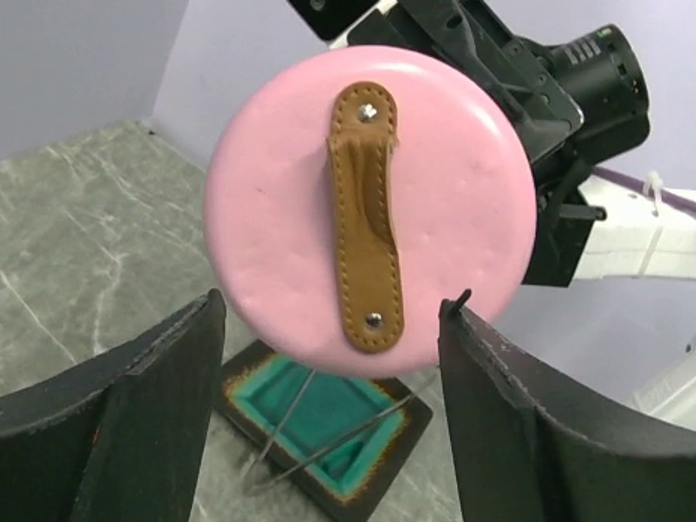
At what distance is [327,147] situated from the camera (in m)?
0.166

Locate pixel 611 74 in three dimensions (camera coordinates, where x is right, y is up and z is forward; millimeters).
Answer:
(143, 101, 312)

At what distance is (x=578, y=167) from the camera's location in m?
0.345

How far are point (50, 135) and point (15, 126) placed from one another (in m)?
0.067

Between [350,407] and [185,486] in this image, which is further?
[350,407]

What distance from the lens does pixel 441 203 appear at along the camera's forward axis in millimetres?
175

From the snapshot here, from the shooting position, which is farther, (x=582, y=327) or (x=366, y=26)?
(x=582, y=327)

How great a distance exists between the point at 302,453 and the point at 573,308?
46.3cm

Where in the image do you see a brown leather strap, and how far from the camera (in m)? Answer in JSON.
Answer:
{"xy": [368, 230], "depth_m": 0.170}

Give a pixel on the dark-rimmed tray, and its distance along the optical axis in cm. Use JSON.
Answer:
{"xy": [371, 500], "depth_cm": 58.1}

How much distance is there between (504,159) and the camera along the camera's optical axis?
17.3cm

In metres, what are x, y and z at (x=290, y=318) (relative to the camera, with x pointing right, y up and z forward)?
(-0.018, -0.018, 0.182)

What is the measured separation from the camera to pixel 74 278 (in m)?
0.631

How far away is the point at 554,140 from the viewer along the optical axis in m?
0.238

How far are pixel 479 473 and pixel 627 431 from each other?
0.038m

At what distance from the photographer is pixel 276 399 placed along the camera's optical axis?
626mm

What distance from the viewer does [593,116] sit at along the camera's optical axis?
322 mm

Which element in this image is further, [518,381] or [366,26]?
[366,26]

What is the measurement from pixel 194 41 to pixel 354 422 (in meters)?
0.600
